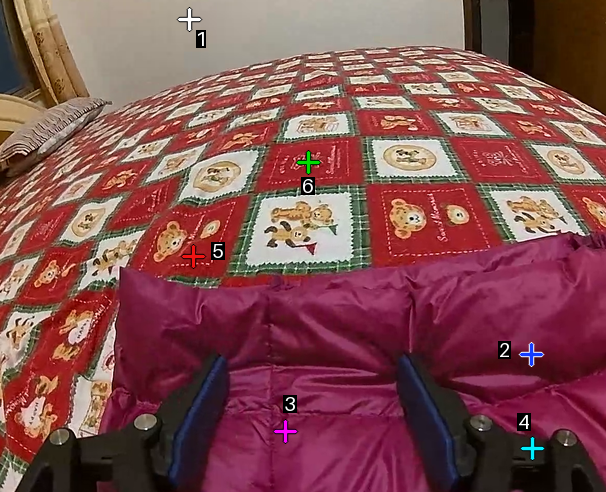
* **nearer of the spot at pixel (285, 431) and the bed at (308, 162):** the spot at pixel (285, 431)
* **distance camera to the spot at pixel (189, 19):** 123.8 centimetres
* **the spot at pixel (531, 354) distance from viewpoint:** 9.7 centimetres
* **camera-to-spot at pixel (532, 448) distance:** 5.6 centimetres
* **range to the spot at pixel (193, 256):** 22.8 centimetres
